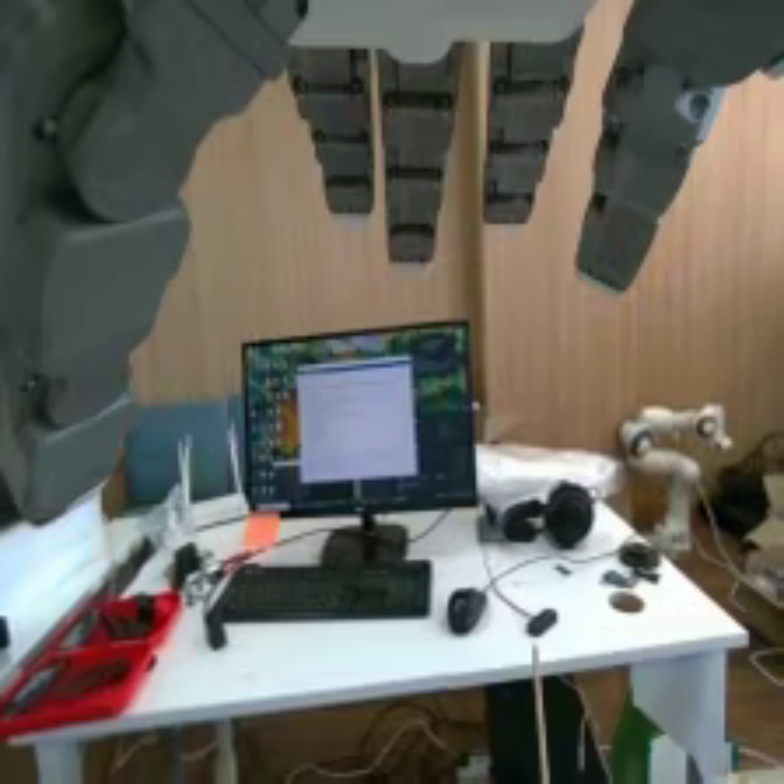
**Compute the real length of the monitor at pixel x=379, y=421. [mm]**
532 mm

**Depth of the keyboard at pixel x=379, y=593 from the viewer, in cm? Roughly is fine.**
96 cm

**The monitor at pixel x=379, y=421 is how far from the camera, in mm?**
1120 mm

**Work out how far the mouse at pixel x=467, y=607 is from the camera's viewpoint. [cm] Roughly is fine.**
87 cm

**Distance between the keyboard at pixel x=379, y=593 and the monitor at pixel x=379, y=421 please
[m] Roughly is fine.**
0.30 m

